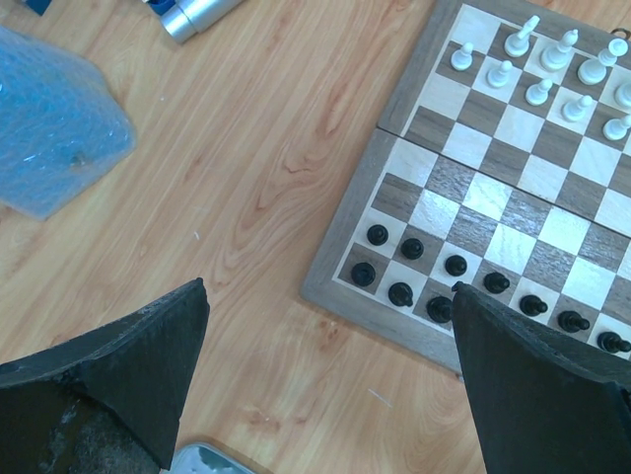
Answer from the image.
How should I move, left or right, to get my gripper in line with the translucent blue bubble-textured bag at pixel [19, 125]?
left
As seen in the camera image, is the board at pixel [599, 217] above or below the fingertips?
In the camera image, the board at pixel [599, 217] is above the fingertips.
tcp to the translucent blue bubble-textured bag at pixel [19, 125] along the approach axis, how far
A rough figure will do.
Something like 15cm.
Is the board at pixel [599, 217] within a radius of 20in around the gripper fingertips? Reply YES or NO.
YES.
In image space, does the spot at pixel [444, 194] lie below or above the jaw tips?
The spot at pixel [444, 194] appears above the jaw tips in the 2D image.
